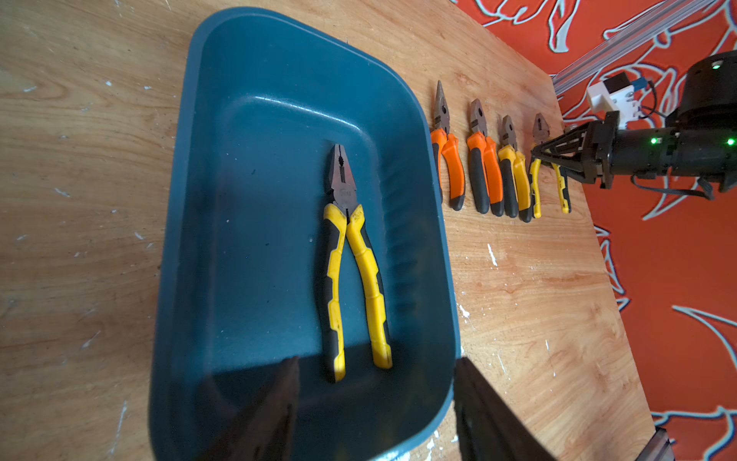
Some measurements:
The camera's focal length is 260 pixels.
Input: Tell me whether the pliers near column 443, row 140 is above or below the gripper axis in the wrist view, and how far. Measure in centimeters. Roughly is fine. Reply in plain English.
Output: Shift 3 cm up to line up.
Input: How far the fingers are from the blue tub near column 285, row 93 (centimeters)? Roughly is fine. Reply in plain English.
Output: It measures 20 cm.
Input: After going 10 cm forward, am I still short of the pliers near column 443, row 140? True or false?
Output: true
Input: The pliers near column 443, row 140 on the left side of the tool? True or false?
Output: false
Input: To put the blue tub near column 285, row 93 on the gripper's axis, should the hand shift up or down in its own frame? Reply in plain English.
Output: Move up.
